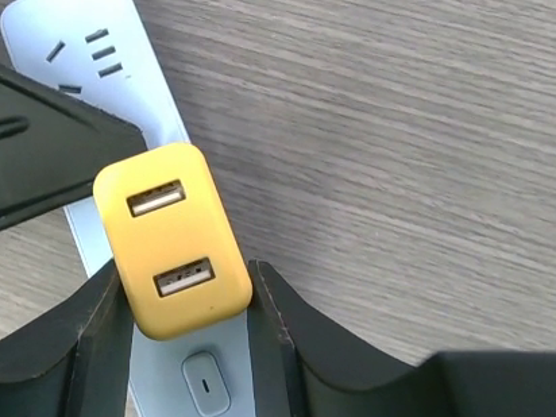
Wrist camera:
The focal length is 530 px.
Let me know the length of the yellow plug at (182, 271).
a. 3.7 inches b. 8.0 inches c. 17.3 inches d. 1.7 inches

d

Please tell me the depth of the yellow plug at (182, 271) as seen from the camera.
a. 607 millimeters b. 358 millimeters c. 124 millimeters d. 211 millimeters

c

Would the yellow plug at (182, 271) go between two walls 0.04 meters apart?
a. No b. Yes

b

